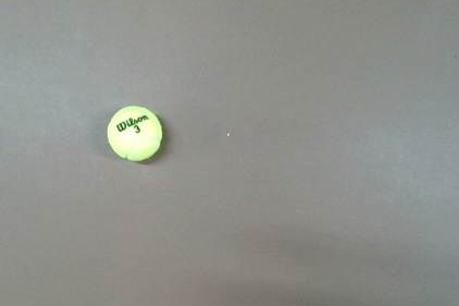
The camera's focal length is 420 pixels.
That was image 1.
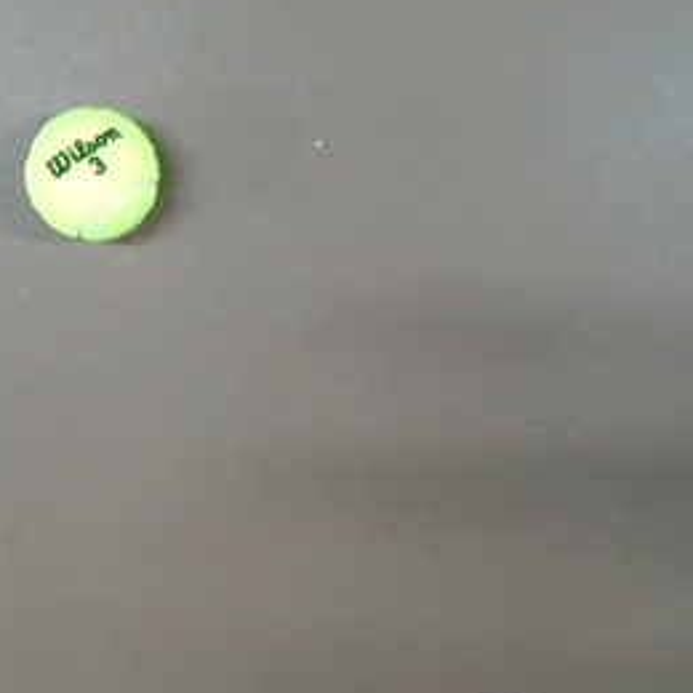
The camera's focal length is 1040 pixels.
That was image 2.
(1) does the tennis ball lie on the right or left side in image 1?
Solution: left
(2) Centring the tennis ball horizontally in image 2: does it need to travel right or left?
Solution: right
